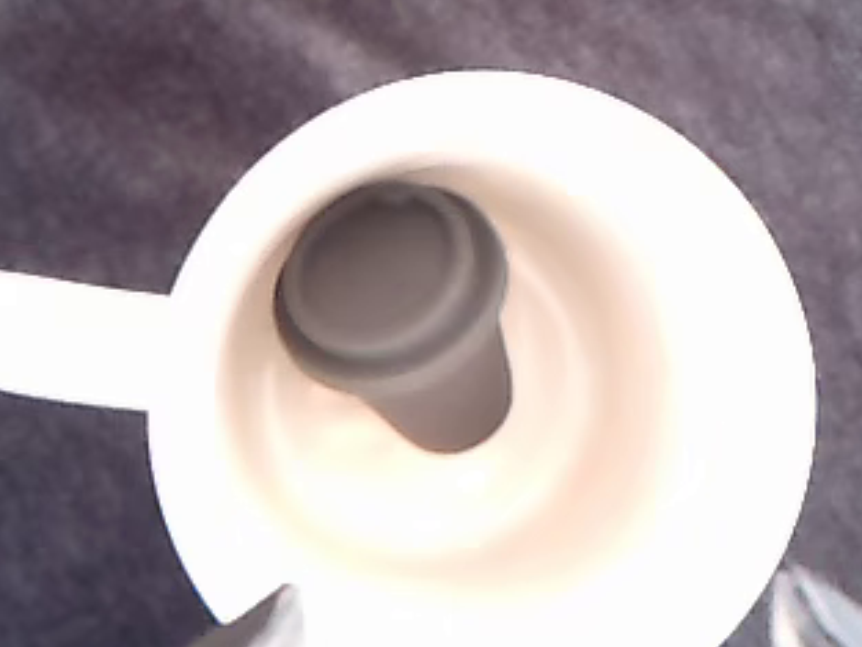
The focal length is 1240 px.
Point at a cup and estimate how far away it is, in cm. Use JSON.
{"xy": [508, 590], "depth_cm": 17.7}
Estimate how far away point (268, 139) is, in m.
0.222
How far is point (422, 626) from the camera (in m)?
0.167
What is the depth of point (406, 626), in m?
0.166
